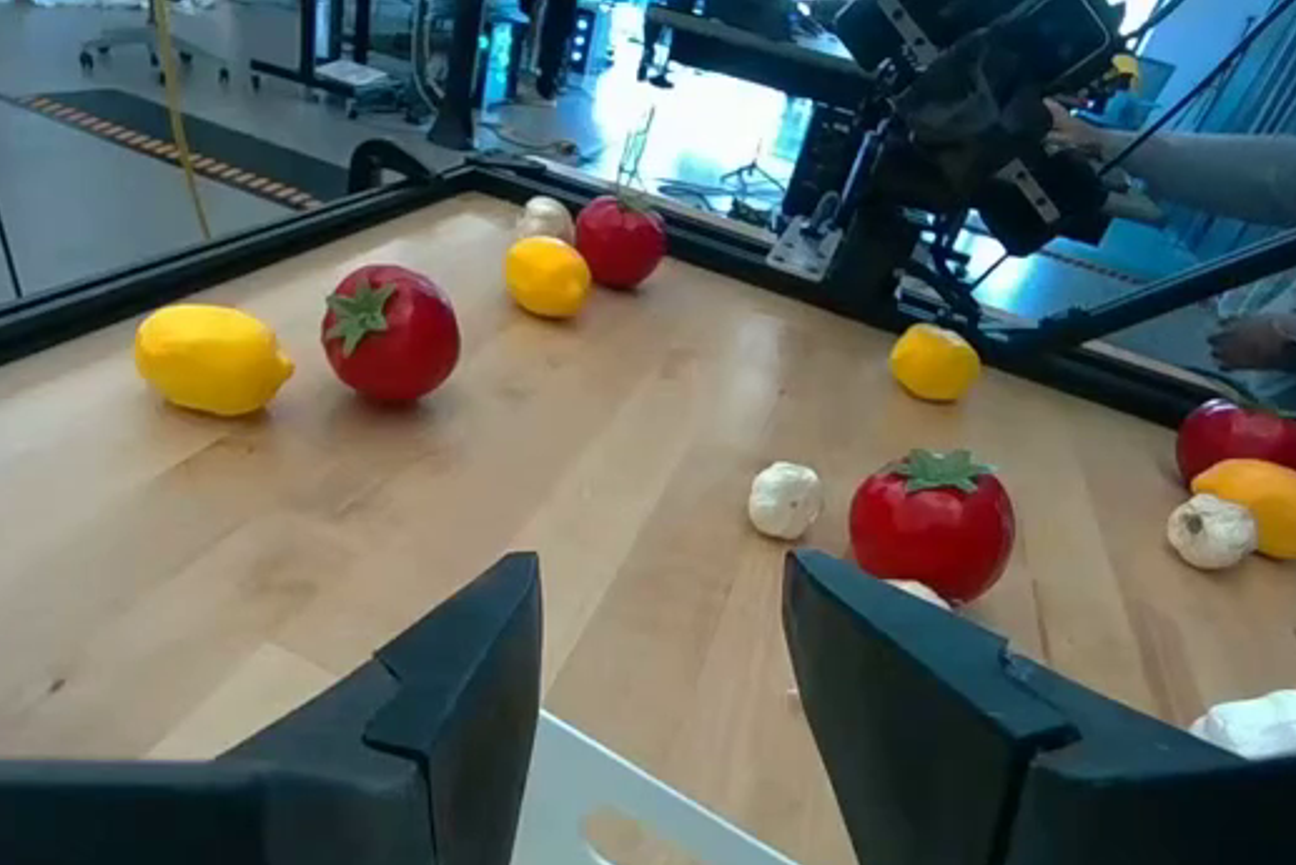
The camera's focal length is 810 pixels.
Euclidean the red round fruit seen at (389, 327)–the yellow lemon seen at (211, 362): 8.0 centimetres
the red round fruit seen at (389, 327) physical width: 6.5 centimetres
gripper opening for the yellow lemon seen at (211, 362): 4.6 centimetres
